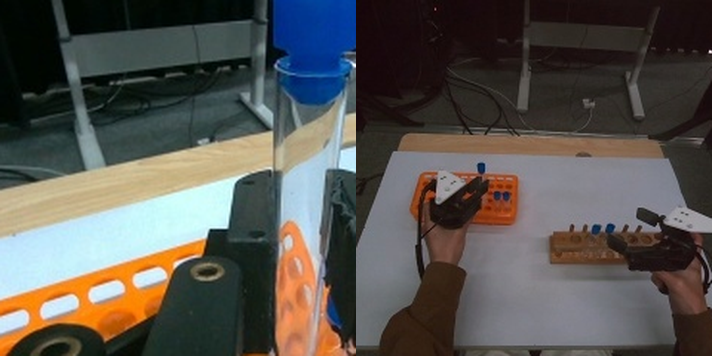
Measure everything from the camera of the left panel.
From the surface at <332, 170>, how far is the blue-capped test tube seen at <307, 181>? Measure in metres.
About 0.005 m
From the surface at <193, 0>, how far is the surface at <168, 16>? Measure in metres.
About 0.140 m
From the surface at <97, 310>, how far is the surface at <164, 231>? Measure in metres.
About 0.123 m
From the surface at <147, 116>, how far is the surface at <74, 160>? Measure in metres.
About 0.415 m
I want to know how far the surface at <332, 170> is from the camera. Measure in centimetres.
About 7.1 cm
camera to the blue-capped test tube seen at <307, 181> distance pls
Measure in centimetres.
About 7.2 cm
